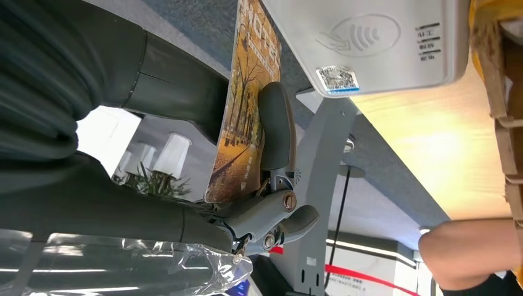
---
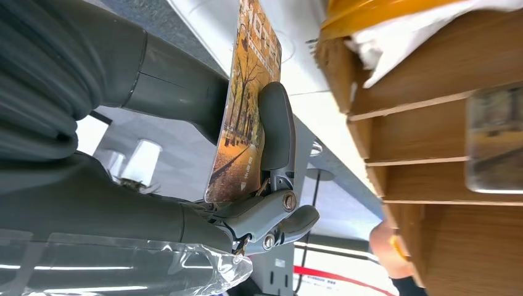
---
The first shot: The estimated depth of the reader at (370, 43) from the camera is 0.14 meters.
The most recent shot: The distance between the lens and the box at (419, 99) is 0.10 meters.
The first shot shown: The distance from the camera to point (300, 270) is 1.09 meters.
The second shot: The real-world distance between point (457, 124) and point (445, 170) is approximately 0.03 meters.
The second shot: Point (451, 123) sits 0.11 meters from the camera.
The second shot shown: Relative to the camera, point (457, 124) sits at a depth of 0.11 meters.
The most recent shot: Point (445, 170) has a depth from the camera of 0.13 meters.
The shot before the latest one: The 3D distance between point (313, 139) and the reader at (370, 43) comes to 1.23 meters.
